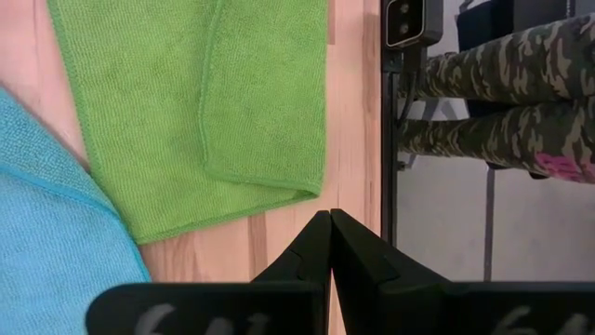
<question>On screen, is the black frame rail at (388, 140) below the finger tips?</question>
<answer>No.</answer>
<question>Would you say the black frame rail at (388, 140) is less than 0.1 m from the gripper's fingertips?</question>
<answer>No.</answer>
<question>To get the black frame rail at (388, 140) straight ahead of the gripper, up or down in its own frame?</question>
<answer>Down.</answer>
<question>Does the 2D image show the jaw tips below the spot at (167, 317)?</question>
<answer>No.</answer>
